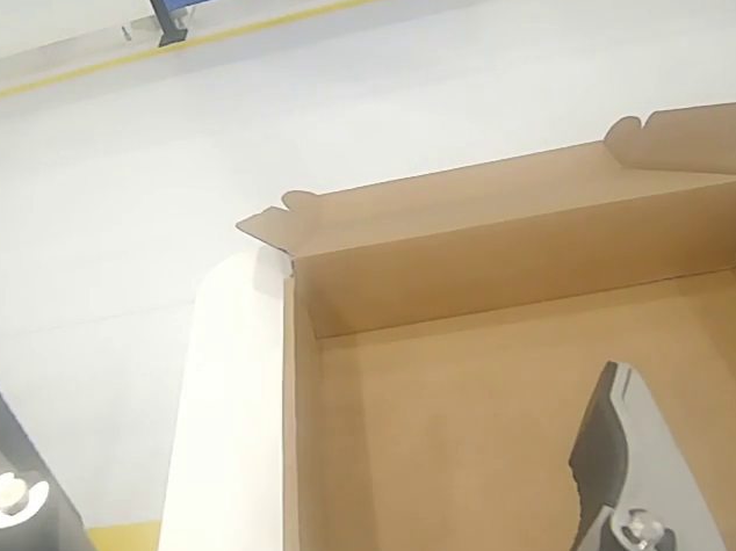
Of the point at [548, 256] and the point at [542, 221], the point at [548, 256] is lower.
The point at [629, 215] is 5 centimeters above the work surface.
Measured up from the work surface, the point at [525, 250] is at 4 centimeters.
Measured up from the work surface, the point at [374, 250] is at 6 centimeters.
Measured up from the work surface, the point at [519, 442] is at 0 centimeters.
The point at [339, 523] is 0 centimeters above the work surface.
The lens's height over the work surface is 32 centimeters.
